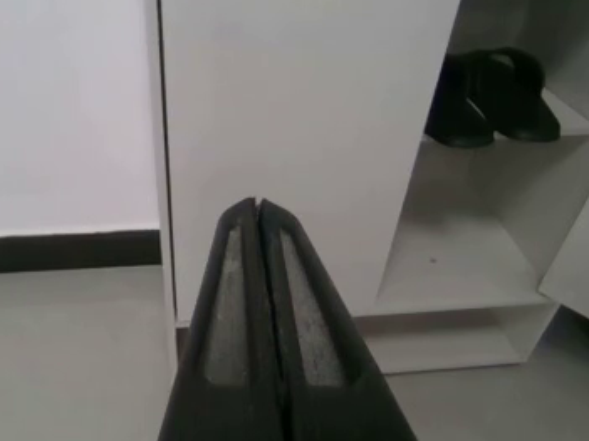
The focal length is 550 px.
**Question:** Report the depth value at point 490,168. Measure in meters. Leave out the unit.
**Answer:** 0.789

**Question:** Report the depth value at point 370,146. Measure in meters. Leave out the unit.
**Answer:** 0.496

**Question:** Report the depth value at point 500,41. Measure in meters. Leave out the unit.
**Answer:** 0.725

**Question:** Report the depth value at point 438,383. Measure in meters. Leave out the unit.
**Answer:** 0.749

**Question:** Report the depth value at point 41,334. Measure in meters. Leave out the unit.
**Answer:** 0.687

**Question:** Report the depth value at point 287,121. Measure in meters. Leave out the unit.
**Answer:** 0.459

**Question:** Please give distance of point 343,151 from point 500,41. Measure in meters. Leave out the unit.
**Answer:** 0.354

